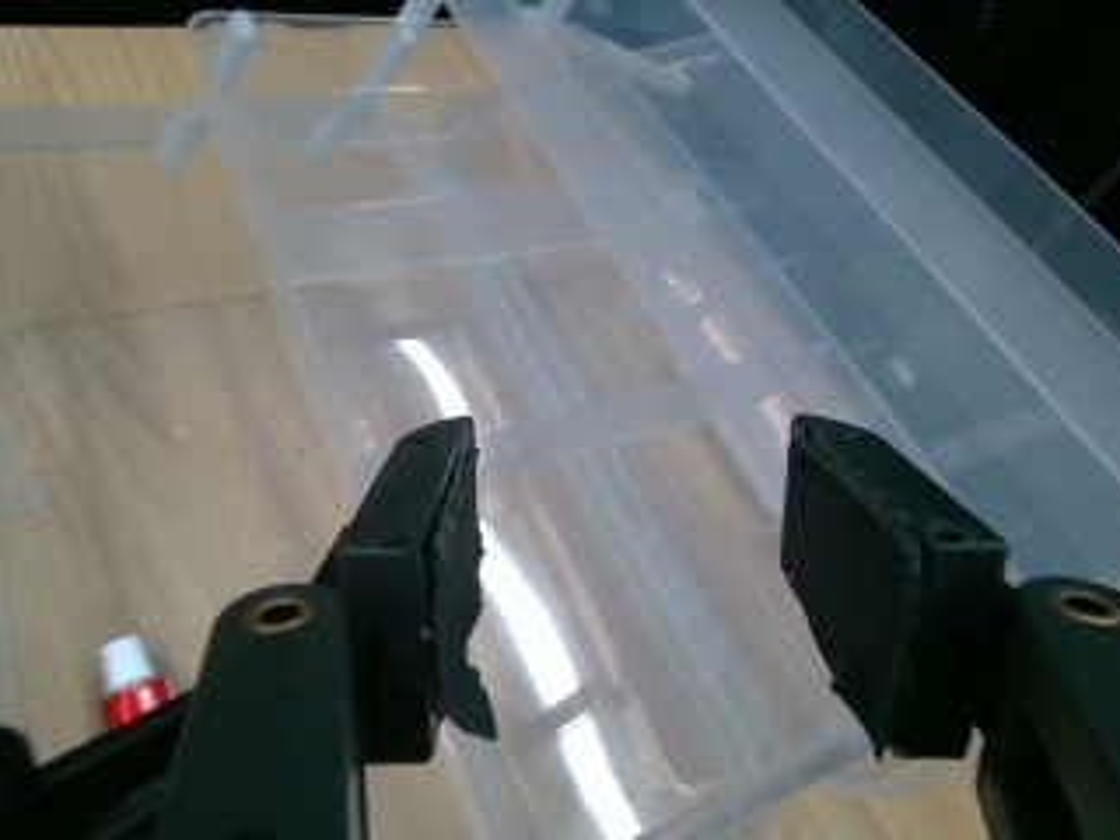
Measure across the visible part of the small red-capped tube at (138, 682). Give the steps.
Actual size ≈ 1.8 cm
Edge pixels: (106, 682), (166, 682)
Apparent size = 166 − 106 = 60 px
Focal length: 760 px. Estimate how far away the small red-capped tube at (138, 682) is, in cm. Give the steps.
Distance = focal length × actual size ÷ apparent size = 760 × 1.8 ÷ 60 = 22.8 cm
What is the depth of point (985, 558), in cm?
7.0
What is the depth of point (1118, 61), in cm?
161.3
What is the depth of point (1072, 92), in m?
1.705
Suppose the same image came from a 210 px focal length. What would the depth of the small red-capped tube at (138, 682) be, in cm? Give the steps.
Distance = focal length × actual size ÷ apparent size = 210 × 1.8 ÷ 60 = 6.3 cm
